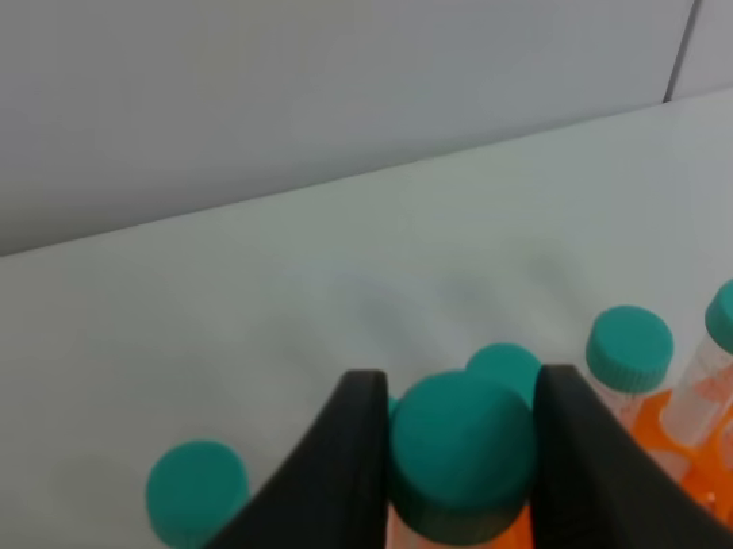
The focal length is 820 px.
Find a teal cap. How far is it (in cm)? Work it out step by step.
Location: (461, 427)
Edge pixels: (391, 456), (535, 460)
Apparent size = √((535 - 391)² + (460 - 456)²) = 144 px
Physical size ≈ 1.8 cm
Distance from the camera = focal length × physical size / apparent size = 820 × 1.8 / 144 = 10.2 cm
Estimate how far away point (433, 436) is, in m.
0.106
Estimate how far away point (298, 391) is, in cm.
32.1
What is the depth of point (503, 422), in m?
0.109
